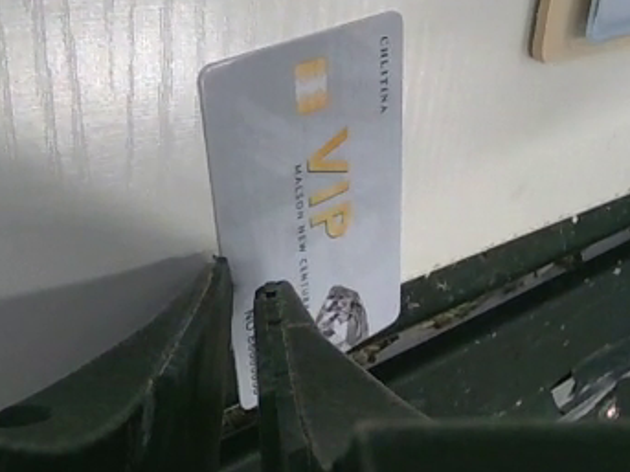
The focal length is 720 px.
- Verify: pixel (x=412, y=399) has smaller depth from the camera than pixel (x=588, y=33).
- No.
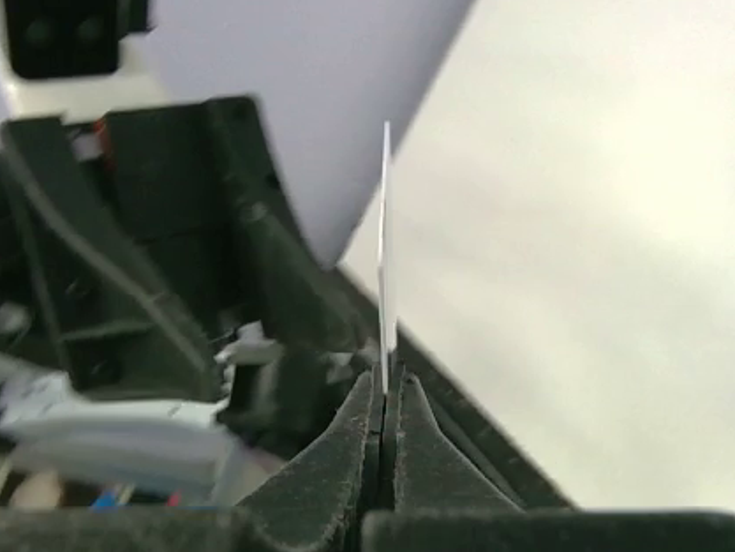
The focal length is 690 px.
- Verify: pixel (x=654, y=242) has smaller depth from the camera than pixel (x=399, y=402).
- No.
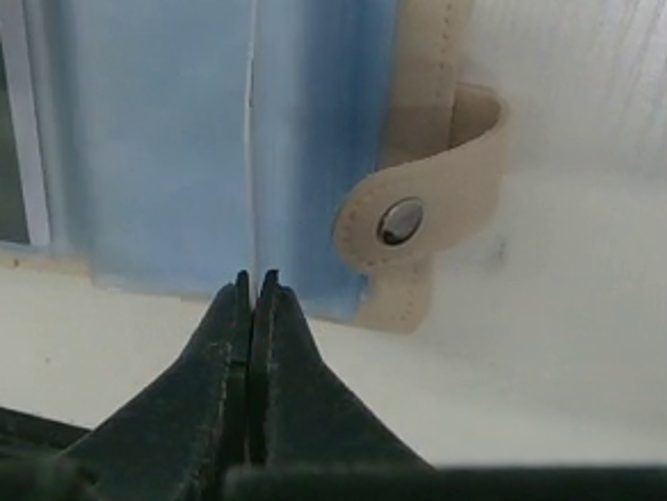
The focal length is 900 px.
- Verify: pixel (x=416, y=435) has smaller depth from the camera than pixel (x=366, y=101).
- No.
